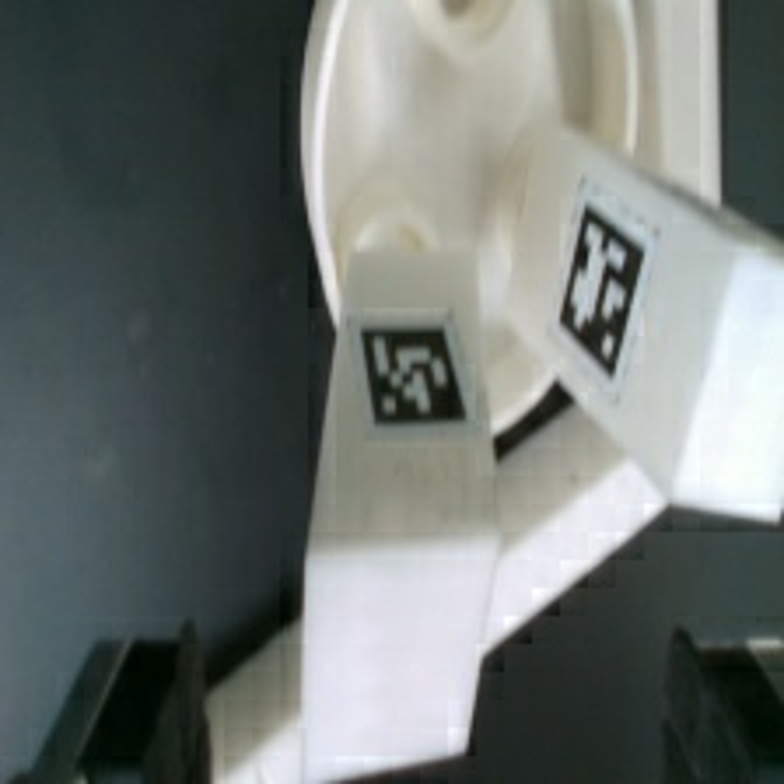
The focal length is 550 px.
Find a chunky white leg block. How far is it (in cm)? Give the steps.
Pixel: (404, 544)
Edge pixels: (313, 516), (495, 516)
Span in the image = 495 - 313 = 182 px
Physical span ≈ 3.4 cm
Depth = focal length × physical span / span in the image = 550 × 3.4 / 182 = 10.3 cm
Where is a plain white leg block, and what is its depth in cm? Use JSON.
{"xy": [568, 498], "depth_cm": 20.6}
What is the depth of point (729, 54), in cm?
20.8
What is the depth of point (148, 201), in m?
0.175
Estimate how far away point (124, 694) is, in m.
0.072
